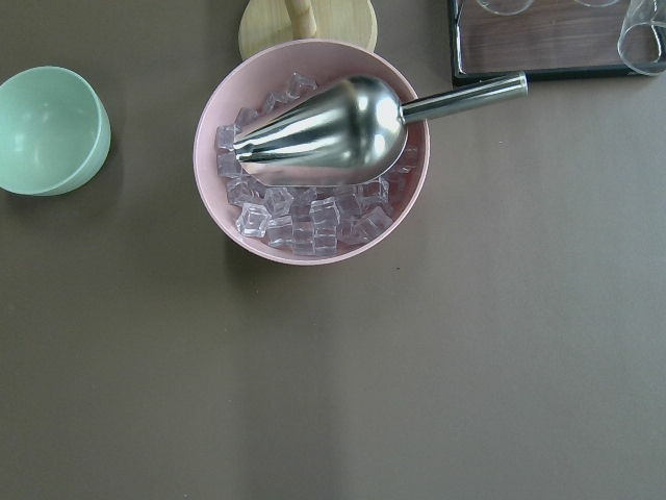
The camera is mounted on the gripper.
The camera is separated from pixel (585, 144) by 0.472 meters.
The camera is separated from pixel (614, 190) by 0.461 meters.
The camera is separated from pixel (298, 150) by 0.394 meters.
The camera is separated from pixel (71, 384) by 0.482 meters.
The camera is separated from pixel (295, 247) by 0.431 meters.
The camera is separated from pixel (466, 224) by 0.470 meters.
